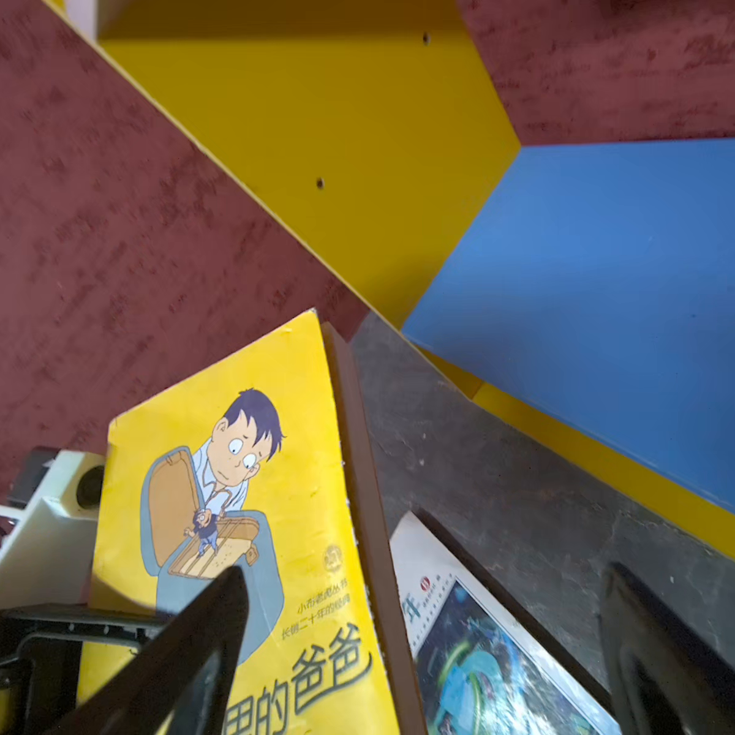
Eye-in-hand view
Are the fingers to the left of the yellow cartoon-cover book? nope
What's the horizontal direction, as seen in this image, that the cover at (494, 685) should be moved to line up with the gripper? left
Image question: is the cover at (494, 685) up or down from the yellow cartoon-cover book? down
Depth from the camera, the yellow cartoon-cover book as reference: is the cover at (494, 685) farther or closer? farther
